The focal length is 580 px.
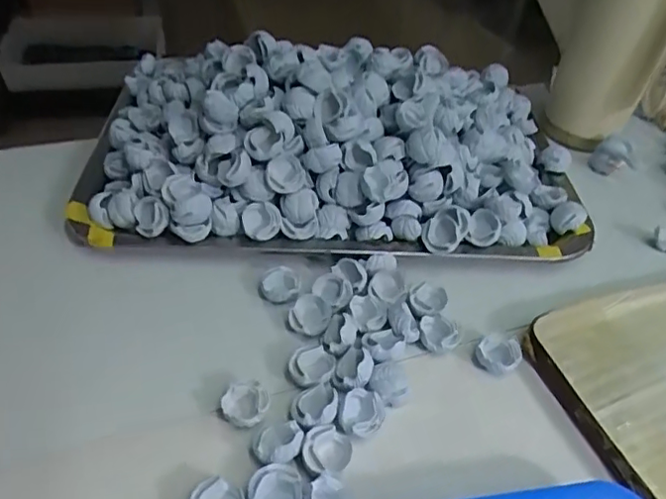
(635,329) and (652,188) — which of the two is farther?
(652,188)

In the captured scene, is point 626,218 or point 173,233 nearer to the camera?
point 173,233

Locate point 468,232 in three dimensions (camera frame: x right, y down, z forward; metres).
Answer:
(0.088, -0.011, 0.377)

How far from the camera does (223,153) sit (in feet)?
1.196

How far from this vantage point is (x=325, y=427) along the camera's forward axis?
0.931 ft

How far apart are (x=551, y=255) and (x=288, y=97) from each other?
0.202 metres

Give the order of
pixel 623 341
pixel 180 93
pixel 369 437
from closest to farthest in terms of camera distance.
1. pixel 369 437
2. pixel 623 341
3. pixel 180 93

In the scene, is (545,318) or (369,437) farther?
(545,318)

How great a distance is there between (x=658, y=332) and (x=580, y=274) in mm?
57

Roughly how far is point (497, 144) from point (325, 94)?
0.414 ft

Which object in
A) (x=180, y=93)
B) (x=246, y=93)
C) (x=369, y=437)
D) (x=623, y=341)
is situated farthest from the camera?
(x=180, y=93)

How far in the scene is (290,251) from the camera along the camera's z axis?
371 mm

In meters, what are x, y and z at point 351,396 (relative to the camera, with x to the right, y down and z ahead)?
(0.009, 0.075, 0.296)

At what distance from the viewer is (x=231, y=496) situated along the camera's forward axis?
25.8cm

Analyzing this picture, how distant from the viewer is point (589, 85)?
48.6cm

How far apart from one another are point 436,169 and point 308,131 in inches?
3.39

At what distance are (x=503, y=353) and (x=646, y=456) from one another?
8.4 cm

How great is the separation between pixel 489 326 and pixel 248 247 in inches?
6.19

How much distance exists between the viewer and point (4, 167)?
1.469 feet

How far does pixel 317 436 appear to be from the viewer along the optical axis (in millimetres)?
279

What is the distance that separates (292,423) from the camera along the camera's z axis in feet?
0.923

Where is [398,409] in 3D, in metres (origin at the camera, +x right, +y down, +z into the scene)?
(0.035, 0.084, 0.306)

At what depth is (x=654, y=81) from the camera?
45.9cm
